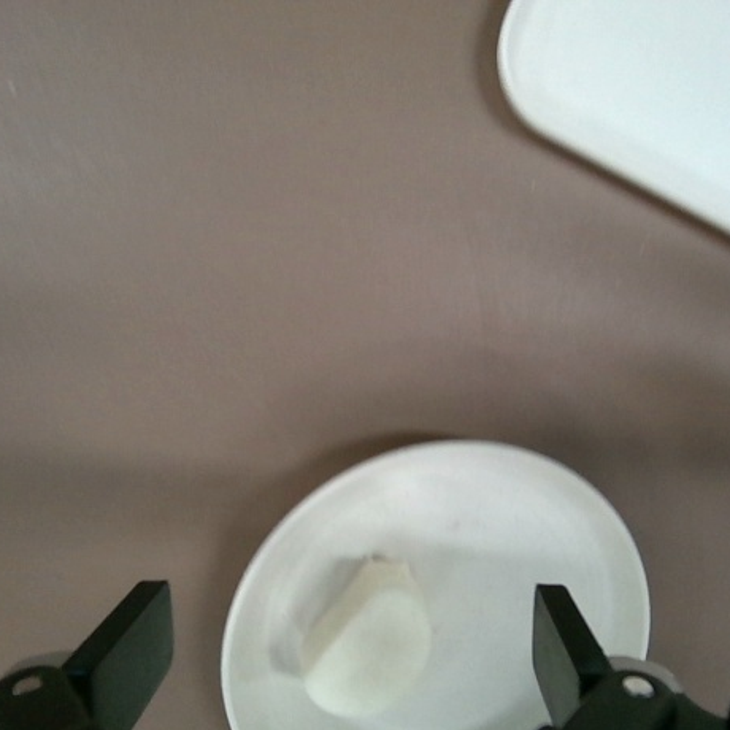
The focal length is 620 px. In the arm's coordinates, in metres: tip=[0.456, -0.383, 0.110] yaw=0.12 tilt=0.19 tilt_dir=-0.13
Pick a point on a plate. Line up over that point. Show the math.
Plate: at (489, 519)
Spot straight below the gripper: (323, 506)
Gap right in the picture: about 0.079 m
Gap up in the picture: about -0.017 m
Picture right, in the arm's axes = (cos(yaw), sin(yaw)) = (cos(0.12), sin(0.12)) = (0.993, 0.120)
Picture up, in the arm's axes = (-sin(yaw), cos(yaw)) = (-0.120, 0.993)
Move = gap right * picture right + gap up * picture up = 0.079 * (0.993, 0.120) + (-0.017) * (-0.120, 0.993) = (0.080, -0.007) m
Target = tip + move = (0.456, -0.383) + (0.080, -0.007) = (0.536, -0.390) m
Distance to move = sqrt(0.080^2 + (-0.007)^2) = 0.080 m
Lined up before moving (within 0.02 m)? 0.080 >= 0.02, so no
